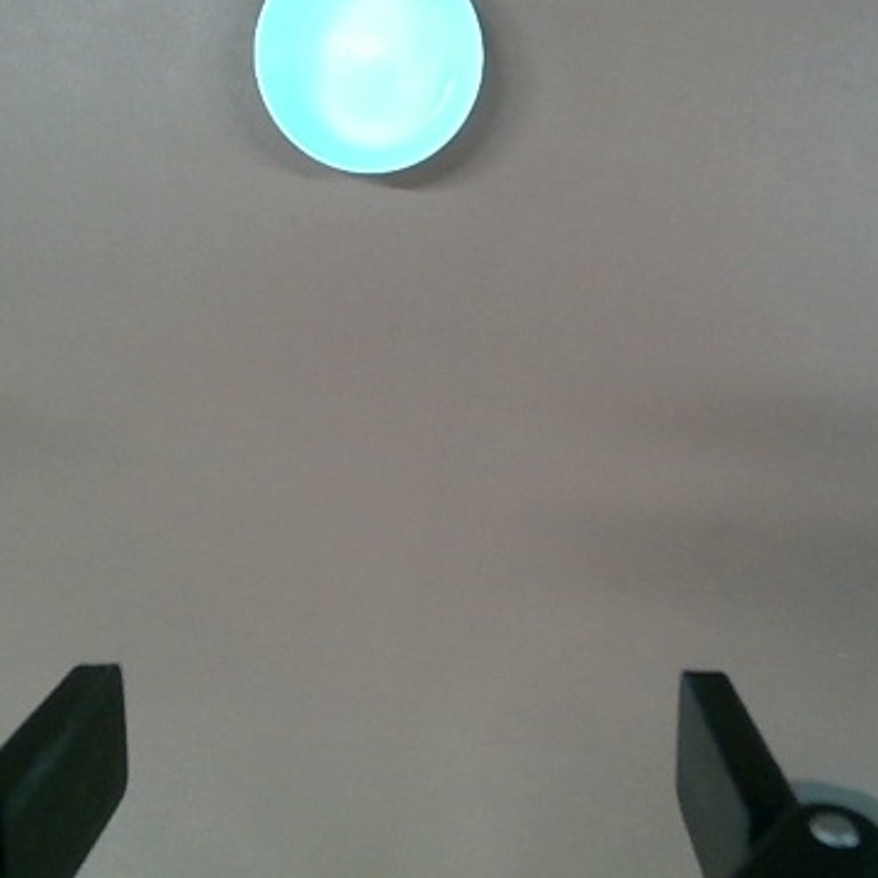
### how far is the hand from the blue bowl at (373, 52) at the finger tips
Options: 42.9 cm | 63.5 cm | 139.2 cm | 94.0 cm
42.9 cm

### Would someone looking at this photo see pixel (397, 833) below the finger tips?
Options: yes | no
yes

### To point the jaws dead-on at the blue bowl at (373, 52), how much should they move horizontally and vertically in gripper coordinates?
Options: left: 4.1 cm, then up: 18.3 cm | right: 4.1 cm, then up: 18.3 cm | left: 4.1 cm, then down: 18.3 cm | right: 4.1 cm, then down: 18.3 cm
left: 4.1 cm, then up: 18.3 cm

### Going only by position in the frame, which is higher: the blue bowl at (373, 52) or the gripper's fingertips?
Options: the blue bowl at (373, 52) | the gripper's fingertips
the blue bowl at (373, 52)

